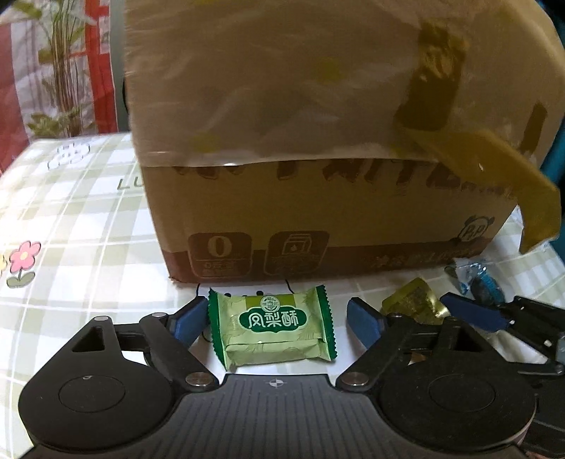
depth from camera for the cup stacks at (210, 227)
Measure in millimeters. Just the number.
Not found

The spot at pixel (433, 278) to the tablecloth at (71, 230), how far in millimeters? Just the number.
329

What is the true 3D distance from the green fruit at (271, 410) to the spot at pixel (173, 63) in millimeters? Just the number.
Not visible

dist the green snack packet at (272, 324) to the spot at pixel (194, 237) in millimeters? Just the number.
65

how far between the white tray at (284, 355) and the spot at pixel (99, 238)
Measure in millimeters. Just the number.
No white tray visible

